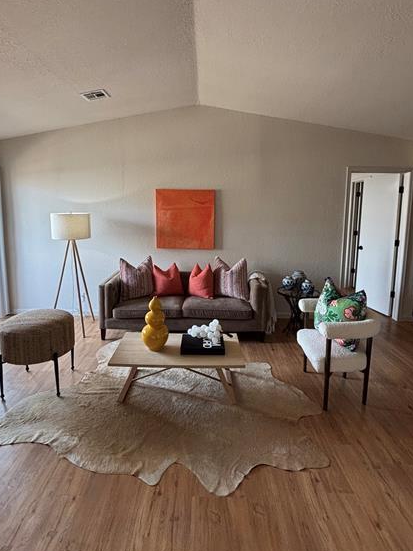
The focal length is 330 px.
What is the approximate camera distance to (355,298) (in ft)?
8.92

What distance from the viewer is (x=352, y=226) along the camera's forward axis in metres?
4.47

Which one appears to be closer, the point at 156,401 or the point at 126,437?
the point at 126,437

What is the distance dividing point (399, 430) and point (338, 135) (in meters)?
3.41

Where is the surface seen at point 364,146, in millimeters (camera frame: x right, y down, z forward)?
(2043, -1696, 4258)

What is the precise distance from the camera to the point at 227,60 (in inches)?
109

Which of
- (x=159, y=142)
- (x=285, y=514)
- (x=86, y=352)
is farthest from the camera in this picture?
(x=159, y=142)

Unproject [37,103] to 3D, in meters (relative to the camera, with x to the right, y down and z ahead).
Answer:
(-1.78, -1.81, 3.24)

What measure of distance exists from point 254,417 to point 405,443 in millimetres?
973

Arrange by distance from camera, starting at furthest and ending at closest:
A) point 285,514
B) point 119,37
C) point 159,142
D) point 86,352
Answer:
1. point 159,142
2. point 86,352
3. point 119,37
4. point 285,514

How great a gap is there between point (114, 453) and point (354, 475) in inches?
56.0

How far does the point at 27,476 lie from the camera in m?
1.96

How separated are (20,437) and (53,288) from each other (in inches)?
108

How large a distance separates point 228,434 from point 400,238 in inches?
143

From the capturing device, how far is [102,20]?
205 cm

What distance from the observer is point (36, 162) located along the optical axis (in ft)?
14.1

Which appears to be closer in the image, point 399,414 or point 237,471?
point 237,471

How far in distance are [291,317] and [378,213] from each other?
6.95 ft

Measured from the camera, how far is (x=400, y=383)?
310cm

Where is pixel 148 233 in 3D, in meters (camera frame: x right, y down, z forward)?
(-0.81, -0.60, 4.49)

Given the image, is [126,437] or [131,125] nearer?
[126,437]

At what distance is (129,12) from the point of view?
201cm

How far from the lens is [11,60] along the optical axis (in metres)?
2.35
